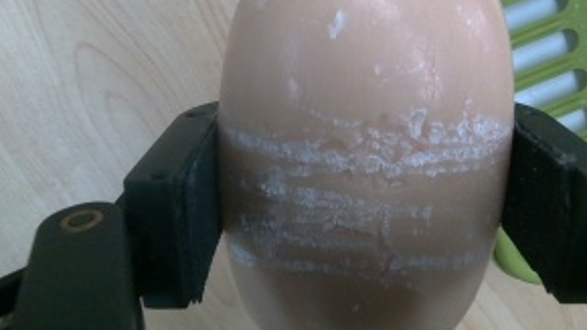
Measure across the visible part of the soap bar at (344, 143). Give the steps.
True size ≈ 5.5 cm
Opposite edges: (219, 143), (509, 143)
Size in the image = 509 − 219 = 290 px
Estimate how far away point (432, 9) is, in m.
0.073
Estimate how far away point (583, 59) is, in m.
0.182
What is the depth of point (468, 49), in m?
0.074
